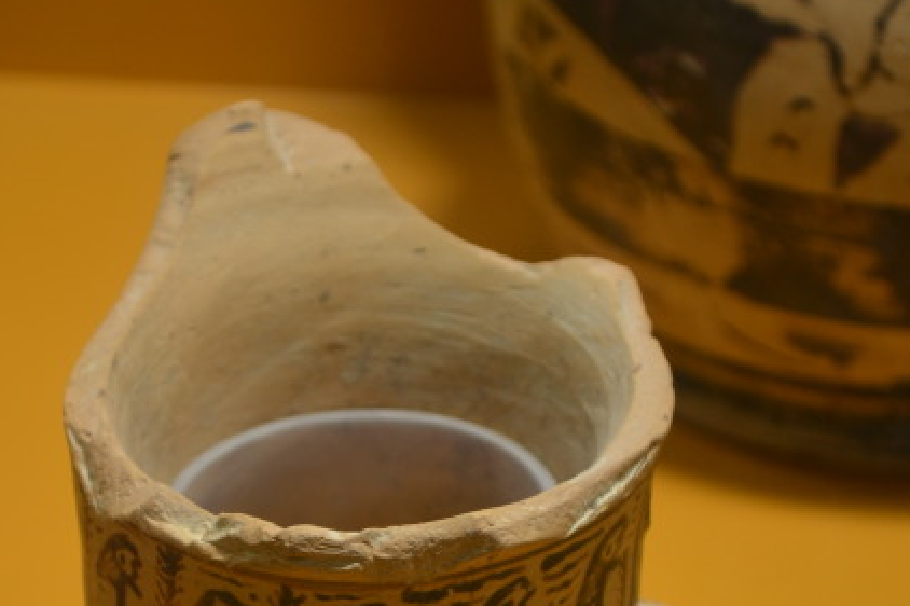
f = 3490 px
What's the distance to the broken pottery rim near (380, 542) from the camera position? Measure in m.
~0.469 m
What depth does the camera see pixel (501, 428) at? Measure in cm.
~56.7 cm
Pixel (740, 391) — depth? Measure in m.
~0.694 m
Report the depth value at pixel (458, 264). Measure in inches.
~22.0 in
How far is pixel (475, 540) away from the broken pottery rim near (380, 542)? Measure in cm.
~1.3 cm
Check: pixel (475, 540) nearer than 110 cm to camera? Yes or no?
Yes
